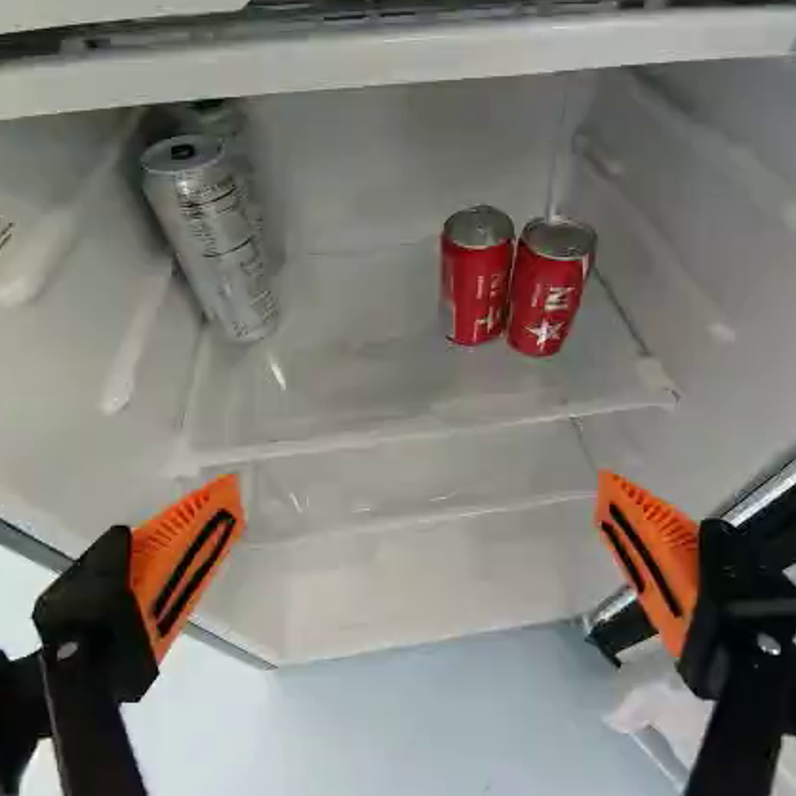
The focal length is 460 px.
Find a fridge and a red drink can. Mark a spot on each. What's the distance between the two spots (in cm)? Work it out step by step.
Fridge: pixel (762, 96), depth ≈ 24.8 cm
Red drink can: pixel (555, 261), depth ≈ 32.4 cm
Offset in the image plane ≈ 11.9 cm
Depth offset = 32.4 − 24.8 = 7.6 cm
Distance = √(offset in the image plane² + depth offset²) = √(11.9² + 7.6²) = 14.1 cm
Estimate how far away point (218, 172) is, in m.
0.305
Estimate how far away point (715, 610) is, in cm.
11.1
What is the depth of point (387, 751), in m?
0.542
